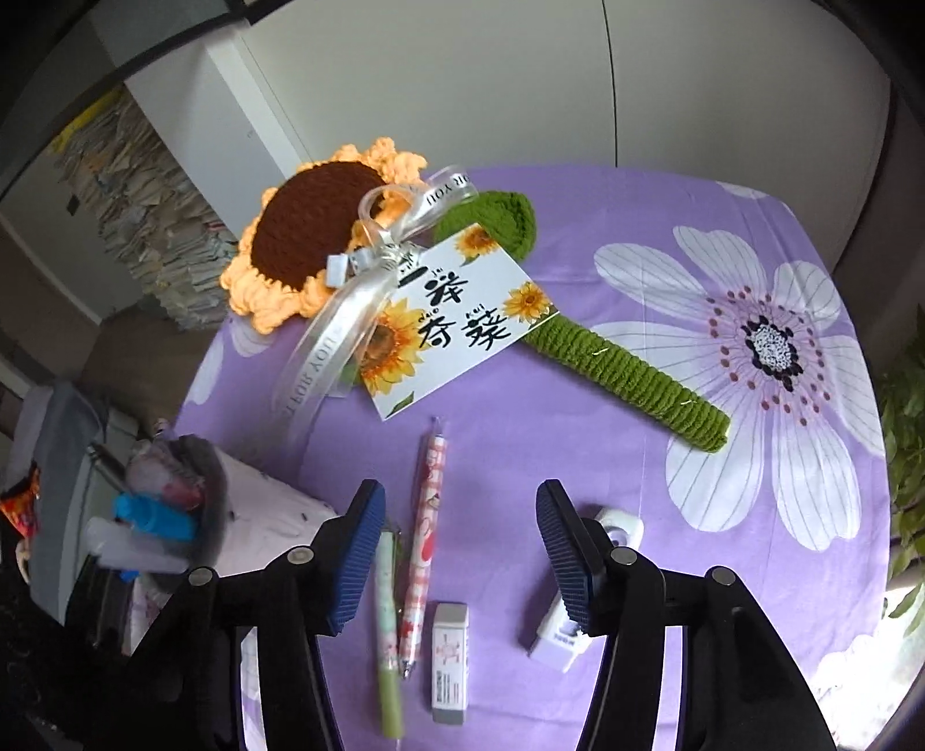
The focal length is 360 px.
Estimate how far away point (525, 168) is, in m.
0.296
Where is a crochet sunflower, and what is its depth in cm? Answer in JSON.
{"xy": [306, 220], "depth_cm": 22.0}
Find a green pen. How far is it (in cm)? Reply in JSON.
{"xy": [387, 640], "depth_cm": 14.1}
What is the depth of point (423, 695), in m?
0.128
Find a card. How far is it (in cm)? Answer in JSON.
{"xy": [463, 301], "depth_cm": 19.3}
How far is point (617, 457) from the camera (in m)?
0.163
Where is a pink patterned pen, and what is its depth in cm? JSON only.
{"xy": [425, 528], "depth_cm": 16.3}
